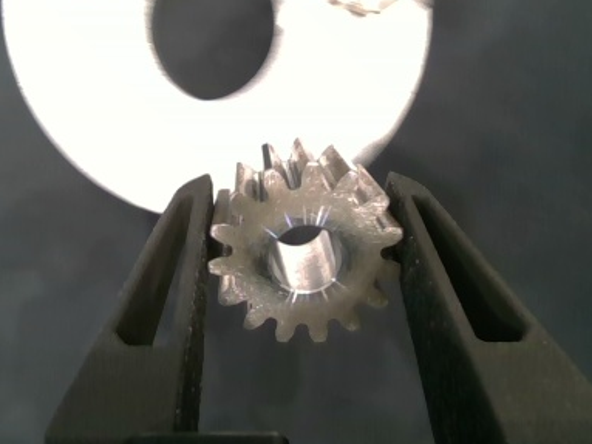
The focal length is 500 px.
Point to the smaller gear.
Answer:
[302,257]

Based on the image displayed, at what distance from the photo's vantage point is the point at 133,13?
167mm

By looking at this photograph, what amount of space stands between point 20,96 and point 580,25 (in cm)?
19.8

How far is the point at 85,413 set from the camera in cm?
6.4

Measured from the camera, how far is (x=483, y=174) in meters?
0.187

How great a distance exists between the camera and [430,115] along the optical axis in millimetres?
181

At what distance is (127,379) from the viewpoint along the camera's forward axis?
69 millimetres

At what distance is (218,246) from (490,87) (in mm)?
122

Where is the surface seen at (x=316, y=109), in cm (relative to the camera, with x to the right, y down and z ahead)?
(0.7, -3.9, 17.5)

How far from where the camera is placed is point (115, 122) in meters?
0.176

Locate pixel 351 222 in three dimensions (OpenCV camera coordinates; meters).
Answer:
(0.011, 0.000, 0.104)

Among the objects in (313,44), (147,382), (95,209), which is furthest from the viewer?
(95,209)

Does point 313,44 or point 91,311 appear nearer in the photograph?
point 313,44

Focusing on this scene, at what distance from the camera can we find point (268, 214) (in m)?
0.102

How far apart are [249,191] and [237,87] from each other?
8.6 centimetres

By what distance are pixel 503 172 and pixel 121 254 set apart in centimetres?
14.8

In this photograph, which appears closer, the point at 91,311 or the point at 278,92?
the point at 278,92

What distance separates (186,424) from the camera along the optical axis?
72mm
